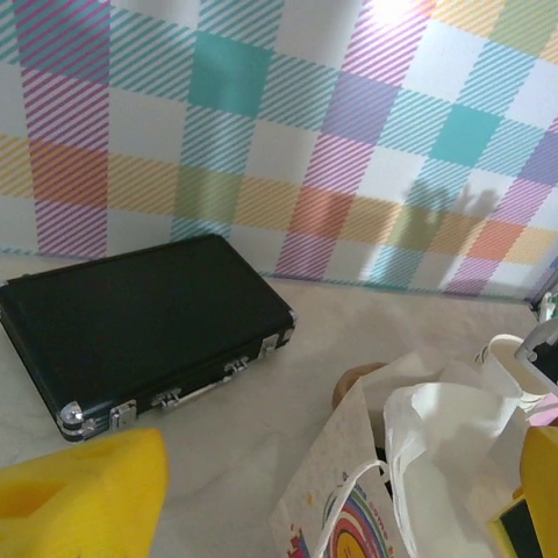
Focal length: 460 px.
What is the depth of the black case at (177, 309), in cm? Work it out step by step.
Real span ~ 29.4 cm
Edges: (27, 369), (260, 277)
Span in pixels = sqrt((260 - 27)**2 + (369 - 277)**2) = 251 px
Distance from the camera = focal length * real span / span in pixels = 460 * 29.4 / 251 = 53.9 cm
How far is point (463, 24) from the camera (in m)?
0.569
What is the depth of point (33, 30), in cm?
47.5
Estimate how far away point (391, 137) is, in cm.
65.9
